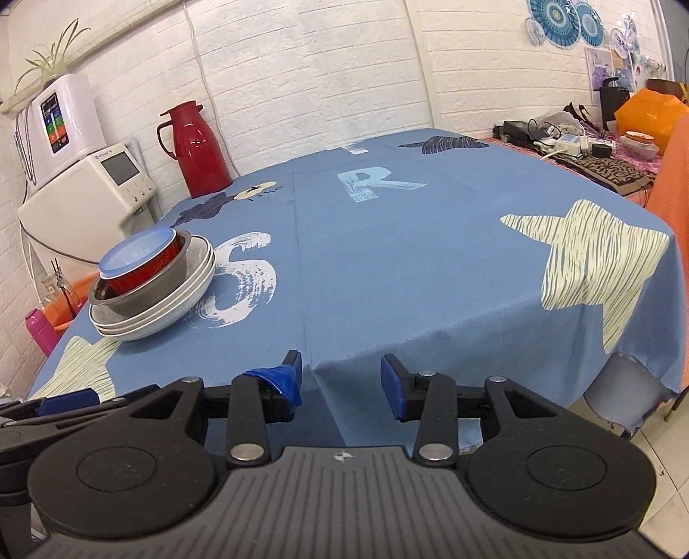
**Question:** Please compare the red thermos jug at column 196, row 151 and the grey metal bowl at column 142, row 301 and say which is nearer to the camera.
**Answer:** Pretty sure it's the grey metal bowl.

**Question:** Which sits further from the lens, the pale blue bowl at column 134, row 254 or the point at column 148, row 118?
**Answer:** The point at column 148, row 118, I'd say.

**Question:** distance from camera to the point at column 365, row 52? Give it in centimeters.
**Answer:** Its depth is about 82.0 cm.

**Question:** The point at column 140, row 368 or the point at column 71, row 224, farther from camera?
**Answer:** The point at column 71, row 224 is farther.

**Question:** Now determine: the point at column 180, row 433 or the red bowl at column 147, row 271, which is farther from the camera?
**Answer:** The farther one is the red bowl at column 147, row 271.

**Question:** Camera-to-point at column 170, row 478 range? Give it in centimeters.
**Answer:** Around 4.3 cm.

